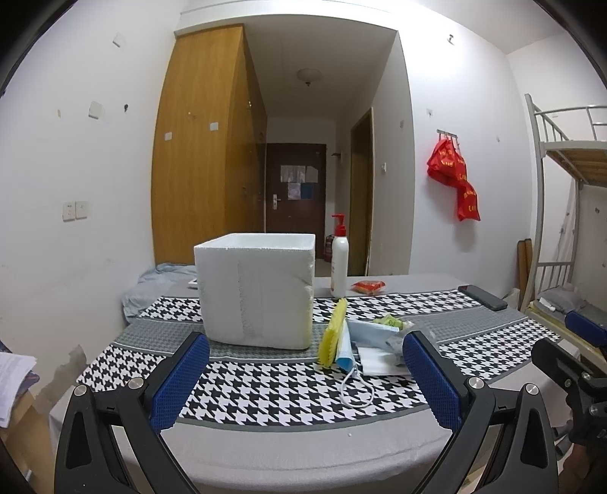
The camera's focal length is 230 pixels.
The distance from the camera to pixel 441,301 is 0.527 m.
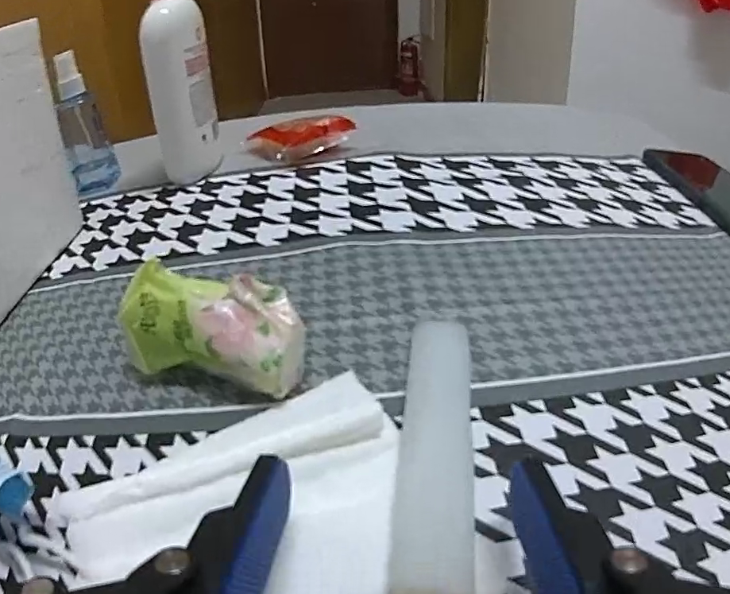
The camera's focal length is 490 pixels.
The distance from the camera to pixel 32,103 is 0.242 m.
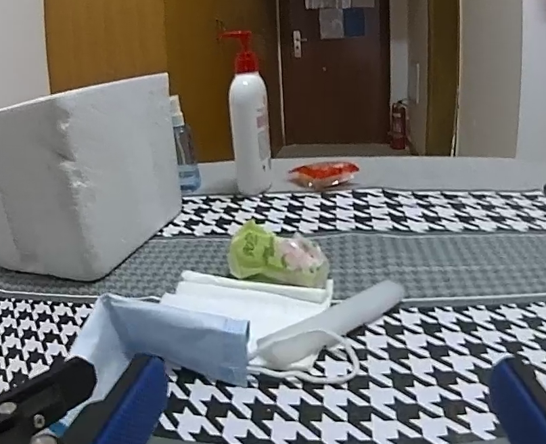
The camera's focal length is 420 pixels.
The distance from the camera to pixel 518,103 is 1.208 m.
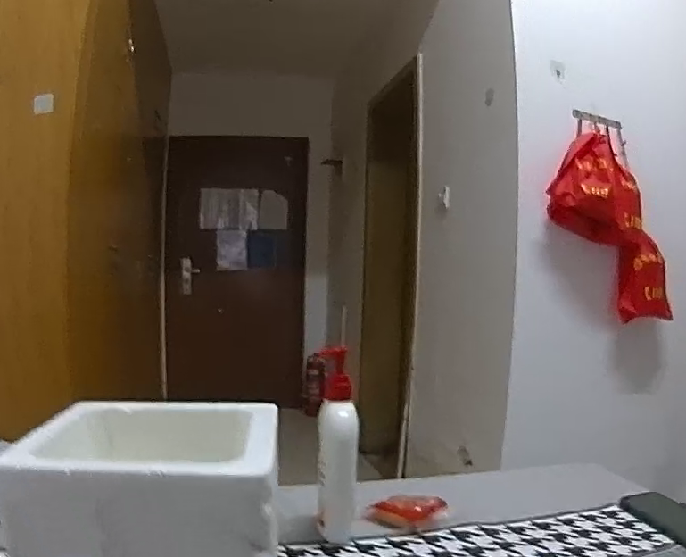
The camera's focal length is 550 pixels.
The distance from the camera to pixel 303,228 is 4.137 m.
